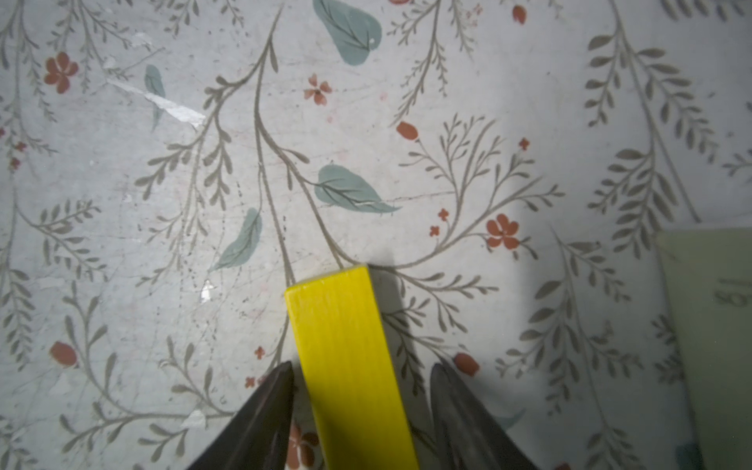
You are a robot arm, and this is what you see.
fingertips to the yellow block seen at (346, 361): 2 cm
